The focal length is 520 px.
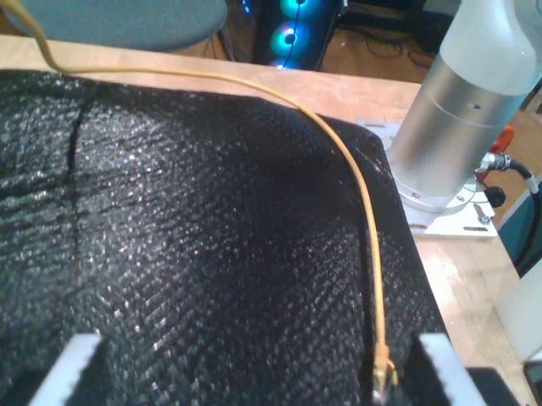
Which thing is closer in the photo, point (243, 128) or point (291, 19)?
point (243, 128)

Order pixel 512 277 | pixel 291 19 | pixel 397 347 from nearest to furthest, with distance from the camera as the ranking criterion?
pixel 397 347 < pixel 512 277 < pixel 291 19

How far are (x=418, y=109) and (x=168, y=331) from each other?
1.161 ft

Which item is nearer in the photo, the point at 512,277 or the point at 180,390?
the point at 180,390

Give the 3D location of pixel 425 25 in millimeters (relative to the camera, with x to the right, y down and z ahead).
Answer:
(771, -910, 2614)

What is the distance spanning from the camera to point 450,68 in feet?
1.591

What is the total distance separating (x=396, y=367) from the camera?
0.357 meters

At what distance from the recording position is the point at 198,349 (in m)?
0.331

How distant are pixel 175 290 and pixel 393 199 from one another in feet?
0.739

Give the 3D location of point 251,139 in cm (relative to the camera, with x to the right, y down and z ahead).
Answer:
(-1.9, -6.2, 47.4)

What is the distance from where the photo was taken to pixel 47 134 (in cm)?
42.4

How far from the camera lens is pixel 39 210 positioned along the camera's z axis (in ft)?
1.243

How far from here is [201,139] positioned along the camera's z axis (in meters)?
0.458

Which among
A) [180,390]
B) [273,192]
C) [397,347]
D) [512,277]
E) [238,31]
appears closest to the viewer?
[180,390]

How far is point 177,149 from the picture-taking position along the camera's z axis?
0.444m

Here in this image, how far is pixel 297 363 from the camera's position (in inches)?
13.36

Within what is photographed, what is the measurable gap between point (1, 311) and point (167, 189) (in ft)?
0.483

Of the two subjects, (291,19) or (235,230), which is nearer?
(235,230)

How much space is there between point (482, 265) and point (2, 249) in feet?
1.487

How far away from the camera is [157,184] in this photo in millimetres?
416

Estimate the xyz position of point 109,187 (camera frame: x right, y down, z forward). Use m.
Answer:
(-0.127, -0.015, 0.404)

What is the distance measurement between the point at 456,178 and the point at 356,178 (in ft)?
0.486

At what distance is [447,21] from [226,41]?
127.8cm
